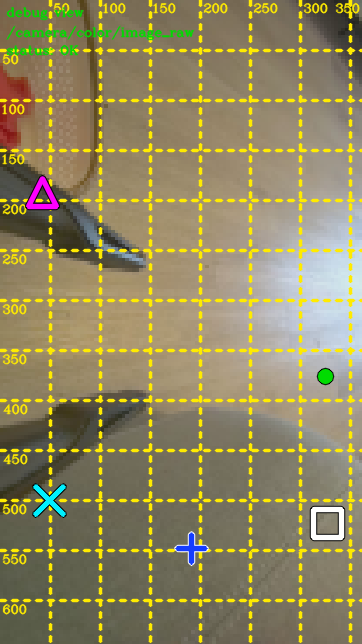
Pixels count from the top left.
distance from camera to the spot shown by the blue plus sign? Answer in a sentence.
The camera's distance to the spot shown by the blue plus sign comes out to 183 mm.

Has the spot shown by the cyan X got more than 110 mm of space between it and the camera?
Yes

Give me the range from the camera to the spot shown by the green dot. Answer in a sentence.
The scene depth at the spot shown by the green dot is 1025 mm.

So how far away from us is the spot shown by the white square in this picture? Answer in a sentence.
Relative to the camera, the spot shown by the white square sits at a depth of 229 mm.

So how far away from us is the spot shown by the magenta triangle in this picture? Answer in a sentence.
The camera sees the spot shown by the magenta triangle at a depth of 75 mm.

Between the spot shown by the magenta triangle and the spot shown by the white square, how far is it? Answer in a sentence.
The actual distance between the spot shown by the white square and the spot shown by the magenta triangle is close to 285 mm.

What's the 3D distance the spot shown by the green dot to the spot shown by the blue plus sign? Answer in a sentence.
As the crow flies, the spot shown by the green dot to the spot shown by the blue plus sign is 974 mm.

